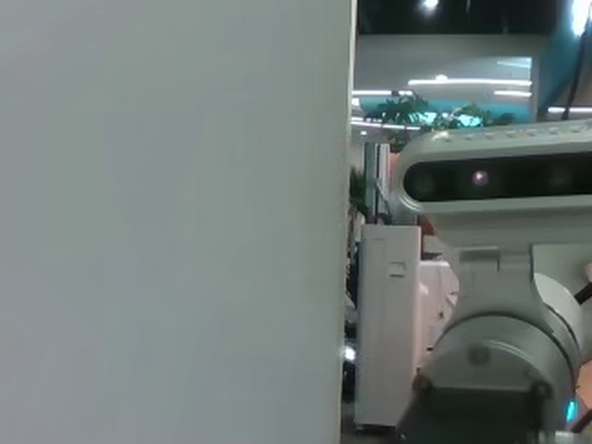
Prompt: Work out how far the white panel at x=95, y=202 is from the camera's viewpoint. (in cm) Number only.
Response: 80.5

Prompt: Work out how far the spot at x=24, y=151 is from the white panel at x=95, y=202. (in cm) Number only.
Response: 6.8

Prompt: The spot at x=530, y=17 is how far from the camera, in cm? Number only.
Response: 567.1

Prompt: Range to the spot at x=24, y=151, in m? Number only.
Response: 0.814

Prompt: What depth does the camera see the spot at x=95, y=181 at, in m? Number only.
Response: 0.804

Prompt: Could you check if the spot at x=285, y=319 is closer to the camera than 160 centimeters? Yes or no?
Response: yes

